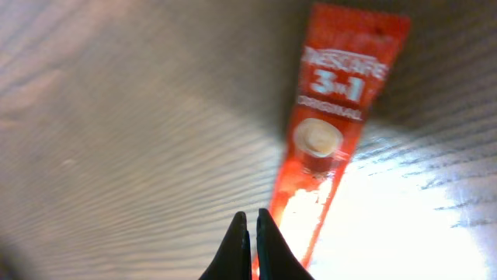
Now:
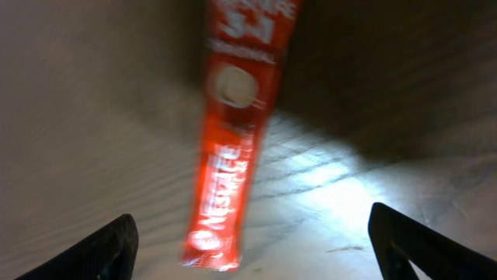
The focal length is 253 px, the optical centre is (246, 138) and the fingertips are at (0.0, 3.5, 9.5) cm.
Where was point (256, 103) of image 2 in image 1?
[338, 154]
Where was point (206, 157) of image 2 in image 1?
[282, 197]
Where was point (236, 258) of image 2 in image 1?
out of view
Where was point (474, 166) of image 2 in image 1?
out of view
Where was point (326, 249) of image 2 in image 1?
out of view
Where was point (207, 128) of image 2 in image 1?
[287, 171]
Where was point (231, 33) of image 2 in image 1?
[320, 89]
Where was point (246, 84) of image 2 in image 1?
[329, 136]
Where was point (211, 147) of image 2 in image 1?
[289, 188]
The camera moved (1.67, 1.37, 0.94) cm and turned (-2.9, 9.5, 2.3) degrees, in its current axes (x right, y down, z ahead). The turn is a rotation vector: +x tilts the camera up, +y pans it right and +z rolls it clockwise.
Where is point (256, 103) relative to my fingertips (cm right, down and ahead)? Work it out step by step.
Match in image 1: (338, 154)
Lens distortion: small
With the camera's turn undone = (338, 154) rotated by (2.9, -9.5, -2.3) degrees = (293, 138)
Disparity in x = 293 - 256 = 37 px
Pixels from centre = 293 - 246 = 47 px
Depth = (focal length * move right - pixels from centre * move ahead) / disparity = (253 * 1.67 - 47 * 0.94) / 37 = (422.51 - 44.18) / 37 = 378.33 / 37 = 10.2 cm
Right of the camera = (x - centre x) * depth / focal length = (256 - 246) * 10.2 / 253 = 0.4 cm
Down from the camera = (y - centre y) * depth / focal length = (103 - 138) * 10.2 / 253 = -1.4 cm
Offset = (right, down, depth) - fingertips = (0.4, -1.4, 10.2) - (0.0, 3.5, 9.5) = (0.4, -4.9, 0.7) cm
Between the fingers? no
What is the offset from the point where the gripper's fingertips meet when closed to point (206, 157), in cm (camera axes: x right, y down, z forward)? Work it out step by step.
Match in image 1: (282, 197)
Lens distortion: small
With the camera's turn undone = (282, 197) rotated by (2.9, -9.5, -2.3) degrees = (242, 182)
Disparity in x = 242 - 206 = 36 px
Pixels from centre = 242 - 246 = -4 px
Depth = (focal length * move right - pixels from centre * move ahead) / disparity = (253 * 1.67 - (-4) * 0.94) / 36 = (422.51 - (-3.76)) / 36 = 426.27 / 36 = 11.8 cm
Right of the camera = (x - centre x) * depth / focal length = (206 - 246) * 11.8 / 253 = -1.9 cm
Down from the camera = (y - centre y) * depth / focal length = (157 - 138) * 11.8 / 253 = 0.9 cm
Offset = (right, down, depth) - fingertips = (-1.9, 0.9, 11.8) - (0.0, 3.5, 9.5) = (-1.9, -2.6, 2.3) cm
Between the fingers? no
